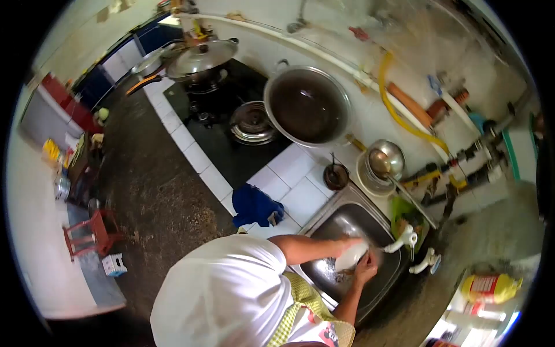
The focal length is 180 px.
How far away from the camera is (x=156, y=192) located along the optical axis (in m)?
1.372

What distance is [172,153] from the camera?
5.266 feet

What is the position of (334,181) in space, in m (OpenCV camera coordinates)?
(0.206, 0.004, 0.638)

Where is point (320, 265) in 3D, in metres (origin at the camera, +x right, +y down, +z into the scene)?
(0.185, 0.383, 0.722)

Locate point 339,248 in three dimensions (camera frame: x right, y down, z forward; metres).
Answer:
(0.185, 0.210, 0.495)

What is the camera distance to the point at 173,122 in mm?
743

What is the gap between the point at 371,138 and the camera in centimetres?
63.9

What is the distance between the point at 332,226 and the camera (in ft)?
2.447

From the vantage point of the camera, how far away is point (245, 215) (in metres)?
0.637

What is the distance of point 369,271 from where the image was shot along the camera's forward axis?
44.4 centimetres

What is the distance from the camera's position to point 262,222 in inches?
24.52

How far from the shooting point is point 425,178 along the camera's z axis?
479 mm
